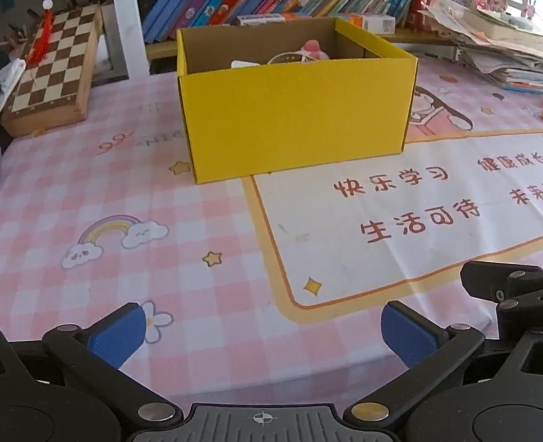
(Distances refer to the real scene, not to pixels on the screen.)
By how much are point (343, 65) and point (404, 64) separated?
2.74 inches

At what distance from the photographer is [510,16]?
21.54 inches

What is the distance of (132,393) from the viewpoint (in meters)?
0.06

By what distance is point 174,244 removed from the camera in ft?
1.00

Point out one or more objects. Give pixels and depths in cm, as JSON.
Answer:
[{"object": "yellow cardboard box", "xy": [294, 118], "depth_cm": 34.0}, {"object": "pink checked tablecloth", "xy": [69, 192], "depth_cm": 36.7}, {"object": "pink toy", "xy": [313, 50], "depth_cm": 47.0}, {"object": "chessboard box", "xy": [56, 72], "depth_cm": 48.3}]

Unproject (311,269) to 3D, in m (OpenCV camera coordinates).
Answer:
(0.031, 0.038, 0.284)

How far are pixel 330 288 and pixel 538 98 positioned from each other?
0.67 m

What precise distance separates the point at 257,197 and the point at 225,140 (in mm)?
63

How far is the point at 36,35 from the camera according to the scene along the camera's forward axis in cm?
51.8

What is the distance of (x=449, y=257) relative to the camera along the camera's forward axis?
0.941ft

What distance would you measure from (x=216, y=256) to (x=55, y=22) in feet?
1.98

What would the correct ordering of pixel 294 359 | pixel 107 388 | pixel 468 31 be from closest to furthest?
pixel 107 388
pixel 294 359
pixel 468 31

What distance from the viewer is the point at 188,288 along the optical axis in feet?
0.89

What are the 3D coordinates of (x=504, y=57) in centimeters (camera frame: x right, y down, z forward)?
(46.4, -32.1, 56.2)

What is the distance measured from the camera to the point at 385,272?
0.913ft

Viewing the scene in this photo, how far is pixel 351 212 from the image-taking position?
331 millimetres

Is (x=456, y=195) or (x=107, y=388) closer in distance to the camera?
(x=107, y=388)

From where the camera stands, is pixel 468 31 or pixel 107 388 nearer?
pixel 107 388
